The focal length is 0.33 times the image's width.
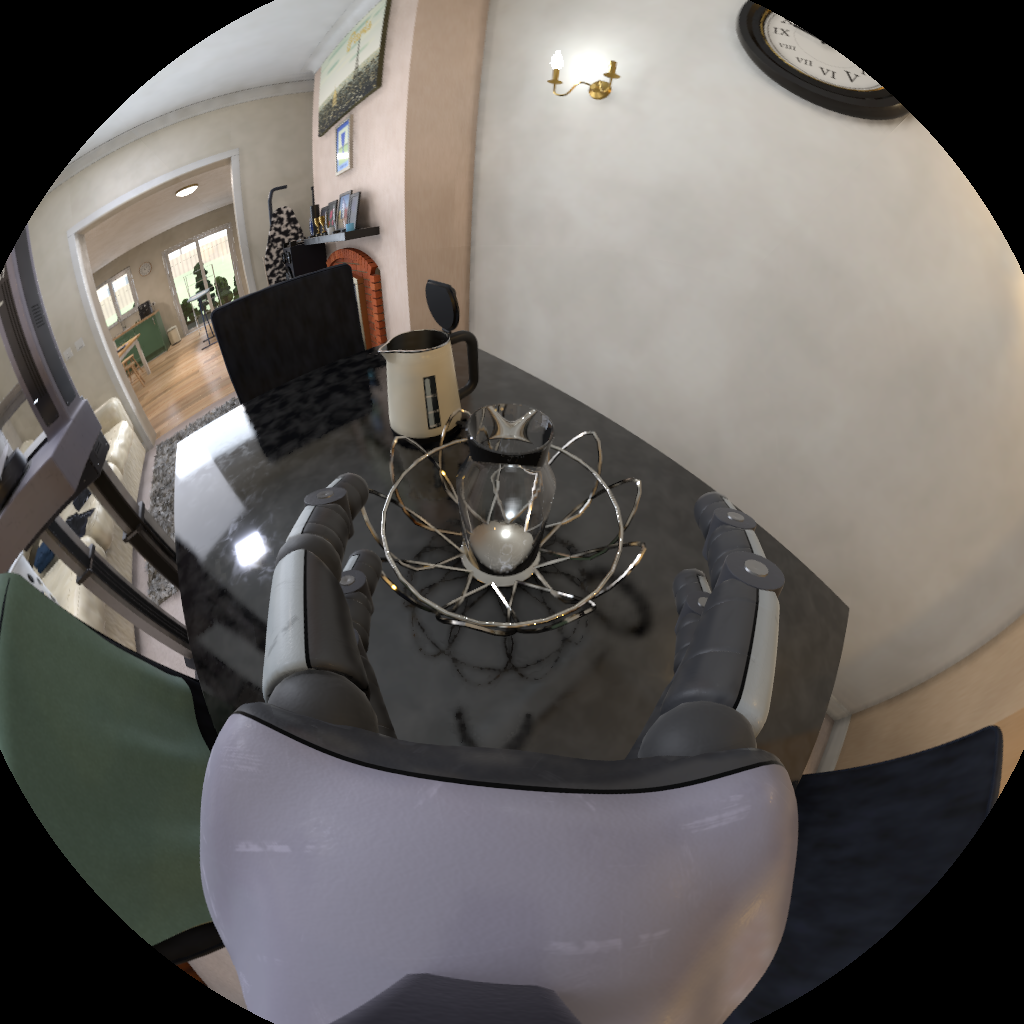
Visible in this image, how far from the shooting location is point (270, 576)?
44.3cm

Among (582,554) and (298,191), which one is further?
(298,191)

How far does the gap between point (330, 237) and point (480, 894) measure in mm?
2052

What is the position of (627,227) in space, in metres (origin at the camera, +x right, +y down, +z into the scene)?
(0.371, -0.915, 0.780)

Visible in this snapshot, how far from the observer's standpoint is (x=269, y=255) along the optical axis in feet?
5.124

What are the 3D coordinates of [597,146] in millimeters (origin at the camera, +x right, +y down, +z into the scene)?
(281, -1202, 623)

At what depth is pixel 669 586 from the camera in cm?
48.8

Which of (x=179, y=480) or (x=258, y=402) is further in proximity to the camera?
(x=258, y=402)

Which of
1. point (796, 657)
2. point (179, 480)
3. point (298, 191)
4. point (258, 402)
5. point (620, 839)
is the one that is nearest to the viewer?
point (620, 839)

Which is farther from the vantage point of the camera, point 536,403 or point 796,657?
point 536,403

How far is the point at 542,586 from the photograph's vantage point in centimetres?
47.8

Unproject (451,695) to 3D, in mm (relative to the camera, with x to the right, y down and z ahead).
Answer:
(-74, 224, 369)

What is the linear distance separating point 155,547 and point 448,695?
3.115 ft

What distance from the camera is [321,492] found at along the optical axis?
0.108 metres

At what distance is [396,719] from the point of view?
1.120 feet

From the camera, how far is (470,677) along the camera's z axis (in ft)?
1.269

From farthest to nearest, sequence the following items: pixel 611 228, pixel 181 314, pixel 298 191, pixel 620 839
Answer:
pixel 181 314 > pixel 298 191 > pixel 611 228 > pixel 620 839

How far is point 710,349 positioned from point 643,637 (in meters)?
0.897

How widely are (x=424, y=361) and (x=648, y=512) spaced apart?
1.585 feet

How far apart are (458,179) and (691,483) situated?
1.565 m

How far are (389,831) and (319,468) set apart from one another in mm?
703

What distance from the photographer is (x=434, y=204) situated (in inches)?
39.85

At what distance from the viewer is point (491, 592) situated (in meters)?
0.467
